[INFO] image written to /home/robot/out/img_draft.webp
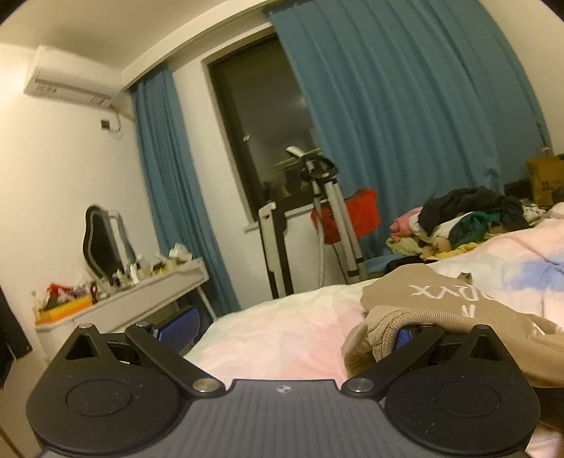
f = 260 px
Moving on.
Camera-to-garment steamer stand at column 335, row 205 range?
I'd say 110 cm.
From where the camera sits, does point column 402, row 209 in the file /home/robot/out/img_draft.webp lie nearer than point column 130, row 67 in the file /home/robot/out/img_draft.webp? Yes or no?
yes
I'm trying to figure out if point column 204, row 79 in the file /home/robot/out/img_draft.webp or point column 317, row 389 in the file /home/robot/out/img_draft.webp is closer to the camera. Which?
Point column 317, row 389 in the file /home/robot/out/img_draft.webp is nearer.
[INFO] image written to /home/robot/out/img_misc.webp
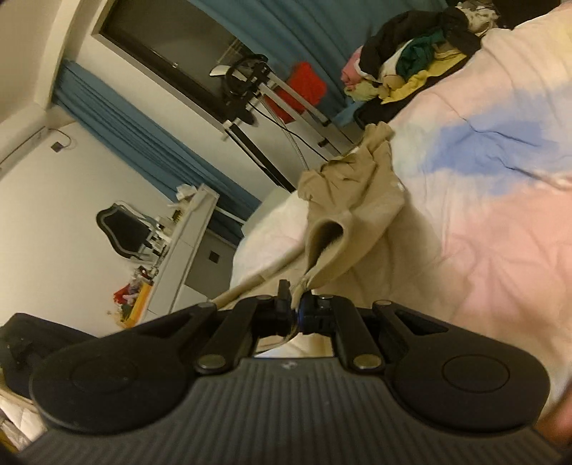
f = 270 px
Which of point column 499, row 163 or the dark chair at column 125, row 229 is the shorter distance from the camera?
Point column 499, row 163 is closer to the camera.
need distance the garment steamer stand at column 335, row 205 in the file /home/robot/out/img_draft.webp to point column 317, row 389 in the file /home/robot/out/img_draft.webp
My estimate is 108 cm.
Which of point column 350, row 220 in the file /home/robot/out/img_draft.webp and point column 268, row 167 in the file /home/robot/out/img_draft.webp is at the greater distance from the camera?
Point column 268, row 167 in the file /home/robot/out/img_draft.webp is further away.
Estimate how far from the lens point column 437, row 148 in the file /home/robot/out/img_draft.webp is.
129 cm from the camera.
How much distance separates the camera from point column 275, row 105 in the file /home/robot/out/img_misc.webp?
Around 119 cm.
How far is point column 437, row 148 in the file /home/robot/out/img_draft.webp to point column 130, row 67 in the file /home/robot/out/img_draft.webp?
I'd say 265 cm.
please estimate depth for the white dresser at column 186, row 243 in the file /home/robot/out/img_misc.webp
151 cm from the camera.
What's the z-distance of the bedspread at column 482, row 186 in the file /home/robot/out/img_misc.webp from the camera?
Approximately 35 cm.
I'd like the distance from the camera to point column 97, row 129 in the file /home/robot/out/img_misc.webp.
152 cm.
